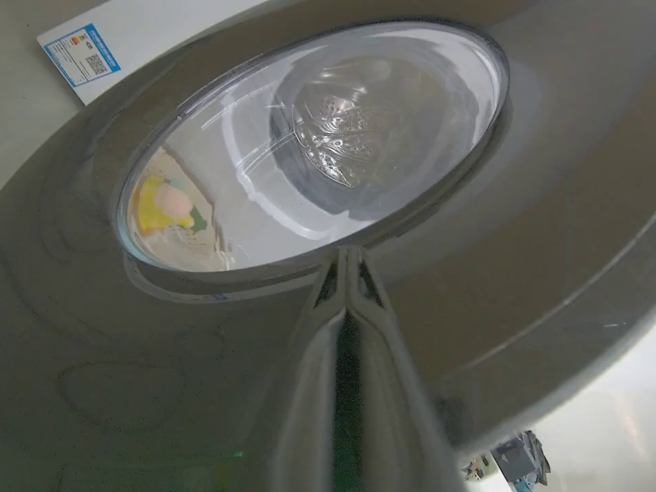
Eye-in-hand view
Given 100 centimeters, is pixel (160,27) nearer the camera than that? yes
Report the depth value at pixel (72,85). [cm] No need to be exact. 56
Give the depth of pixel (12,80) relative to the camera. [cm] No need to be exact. 49
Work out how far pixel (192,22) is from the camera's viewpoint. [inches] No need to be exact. 19
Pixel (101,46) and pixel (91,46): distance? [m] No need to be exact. 0.02
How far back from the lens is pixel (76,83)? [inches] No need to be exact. 22
